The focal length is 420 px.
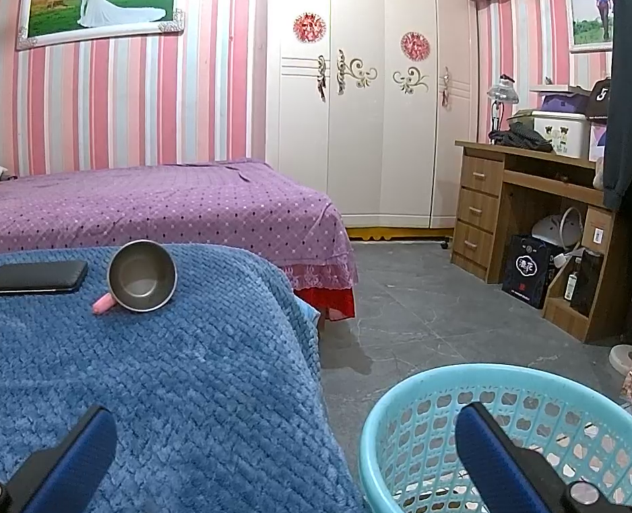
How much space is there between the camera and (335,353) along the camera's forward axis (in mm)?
1358

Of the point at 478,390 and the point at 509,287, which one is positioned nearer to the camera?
the point at 478,390

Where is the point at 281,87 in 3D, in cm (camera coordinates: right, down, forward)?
(-19.5, -104.5, 241.6)

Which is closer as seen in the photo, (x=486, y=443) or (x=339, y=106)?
(x=486, y=443)

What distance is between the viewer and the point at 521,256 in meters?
1.928

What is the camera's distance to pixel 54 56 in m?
2.401

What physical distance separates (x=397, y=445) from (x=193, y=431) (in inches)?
6.51

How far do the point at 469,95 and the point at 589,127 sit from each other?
1.222m

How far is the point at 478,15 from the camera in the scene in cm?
264.2

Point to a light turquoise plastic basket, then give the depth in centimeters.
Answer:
[575,439], 30.4 centimeters

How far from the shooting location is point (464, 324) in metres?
1.631

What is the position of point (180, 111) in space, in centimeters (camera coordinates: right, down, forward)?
(-98.5, -109.2, 283.8)

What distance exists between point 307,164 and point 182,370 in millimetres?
2377

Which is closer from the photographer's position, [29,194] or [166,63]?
[29,194]

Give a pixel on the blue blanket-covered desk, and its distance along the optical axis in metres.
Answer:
[175,449], 0.239 metres

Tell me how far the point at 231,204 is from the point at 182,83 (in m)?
2.074

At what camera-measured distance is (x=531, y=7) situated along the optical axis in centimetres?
212.6

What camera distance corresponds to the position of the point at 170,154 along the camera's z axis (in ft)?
9.523

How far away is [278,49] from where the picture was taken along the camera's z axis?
2.341 meters
